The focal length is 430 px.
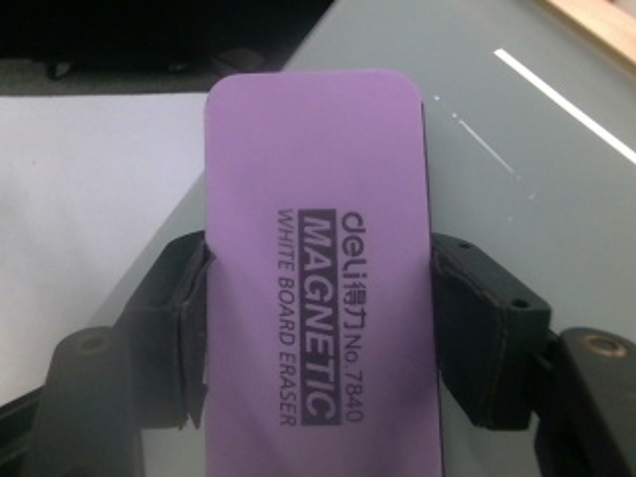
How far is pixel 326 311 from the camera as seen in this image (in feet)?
0.296

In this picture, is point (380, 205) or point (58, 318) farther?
point (58, 318)

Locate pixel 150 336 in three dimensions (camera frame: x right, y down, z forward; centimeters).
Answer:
(-2.8, 1.6, 6.9)

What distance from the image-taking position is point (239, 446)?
8.8 centimetres

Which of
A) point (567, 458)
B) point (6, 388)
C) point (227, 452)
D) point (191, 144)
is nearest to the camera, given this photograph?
point (567, 458)

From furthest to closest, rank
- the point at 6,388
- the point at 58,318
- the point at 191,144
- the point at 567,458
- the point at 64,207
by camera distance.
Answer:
the point at 191,144 > the point at 64,207 > the point at 58,318 > the point at 6,388 > the point at 567,458

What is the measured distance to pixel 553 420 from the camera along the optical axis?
0.069 m

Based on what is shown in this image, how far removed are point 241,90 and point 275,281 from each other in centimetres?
4.3

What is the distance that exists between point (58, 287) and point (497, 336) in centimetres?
30.9

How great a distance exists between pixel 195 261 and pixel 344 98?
47mm

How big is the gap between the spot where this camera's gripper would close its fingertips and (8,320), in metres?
0.259

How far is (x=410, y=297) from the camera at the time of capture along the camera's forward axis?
0.091 m

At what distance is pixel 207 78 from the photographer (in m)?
1.513

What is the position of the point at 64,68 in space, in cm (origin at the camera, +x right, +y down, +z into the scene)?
(-76.6, -51.5, 123.3)

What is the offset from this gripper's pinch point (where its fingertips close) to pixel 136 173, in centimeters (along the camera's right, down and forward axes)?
(-16.6, -6.6, 27.1)

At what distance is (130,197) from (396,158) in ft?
1.072

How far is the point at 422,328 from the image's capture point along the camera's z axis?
9.1 cm

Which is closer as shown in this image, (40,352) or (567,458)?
(567,458)

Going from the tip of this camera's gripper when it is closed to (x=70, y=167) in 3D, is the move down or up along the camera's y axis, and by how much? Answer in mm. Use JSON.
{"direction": "up", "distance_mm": 68}

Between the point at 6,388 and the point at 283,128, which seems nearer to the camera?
the point at 283,128

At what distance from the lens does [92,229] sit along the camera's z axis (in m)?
0.332

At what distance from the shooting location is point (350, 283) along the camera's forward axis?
9.1cm

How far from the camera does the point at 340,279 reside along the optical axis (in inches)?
3.58

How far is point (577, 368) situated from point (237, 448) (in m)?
0.063

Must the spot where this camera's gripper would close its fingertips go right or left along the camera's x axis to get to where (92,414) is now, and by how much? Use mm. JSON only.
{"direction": "left", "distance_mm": 26}

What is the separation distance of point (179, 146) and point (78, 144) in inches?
3.72

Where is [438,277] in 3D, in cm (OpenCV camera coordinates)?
(2.4, 0.8, 8.9)
